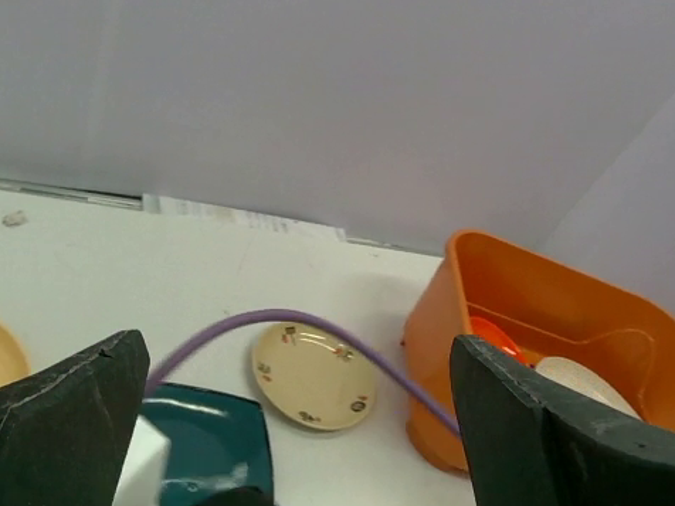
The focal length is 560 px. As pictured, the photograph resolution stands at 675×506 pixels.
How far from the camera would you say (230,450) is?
20.13 inches

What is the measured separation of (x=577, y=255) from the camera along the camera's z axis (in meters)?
1.021

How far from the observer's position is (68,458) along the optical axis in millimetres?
102

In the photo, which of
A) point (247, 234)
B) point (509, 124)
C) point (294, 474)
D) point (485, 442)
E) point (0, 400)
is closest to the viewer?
point (0, 400)

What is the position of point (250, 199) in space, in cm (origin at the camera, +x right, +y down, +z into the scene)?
(-13.2, -8.0, 84.2)

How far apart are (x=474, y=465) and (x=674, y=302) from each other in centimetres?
87.9

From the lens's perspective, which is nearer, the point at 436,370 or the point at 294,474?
the point at 294,474

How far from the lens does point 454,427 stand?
57.5cm

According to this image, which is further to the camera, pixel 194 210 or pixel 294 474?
pixel 194 210

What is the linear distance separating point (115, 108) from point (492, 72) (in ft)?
1.674

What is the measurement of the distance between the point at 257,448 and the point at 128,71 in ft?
1.500

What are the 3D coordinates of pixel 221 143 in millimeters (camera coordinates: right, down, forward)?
(-158, -148, 763)

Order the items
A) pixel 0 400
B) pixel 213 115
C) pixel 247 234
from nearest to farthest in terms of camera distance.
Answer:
1. pixel 0 400
2. pixel 213 115
3. pixel 247 234

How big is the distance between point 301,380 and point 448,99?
0.455m

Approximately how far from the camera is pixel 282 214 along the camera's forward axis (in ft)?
2.895

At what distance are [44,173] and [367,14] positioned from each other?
0.459 meters

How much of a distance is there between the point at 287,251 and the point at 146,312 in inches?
9.68

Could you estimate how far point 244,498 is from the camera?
22.7 centimetres

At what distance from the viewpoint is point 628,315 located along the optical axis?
0.791 metres

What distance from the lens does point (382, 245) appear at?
972mm

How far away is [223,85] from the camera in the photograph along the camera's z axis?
705 millimetres

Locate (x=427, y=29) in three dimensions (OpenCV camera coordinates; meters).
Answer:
(0.114, -0.285, 0.729)
